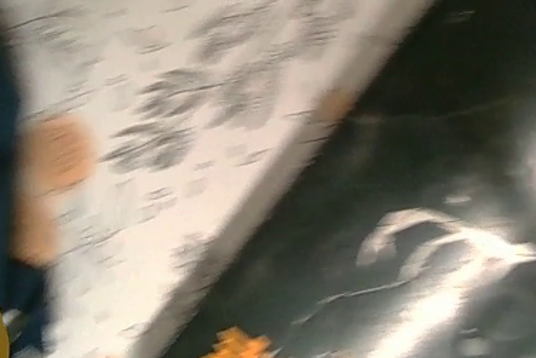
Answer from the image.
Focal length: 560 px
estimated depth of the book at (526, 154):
152 millimeters
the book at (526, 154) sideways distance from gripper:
right 70 millimeters
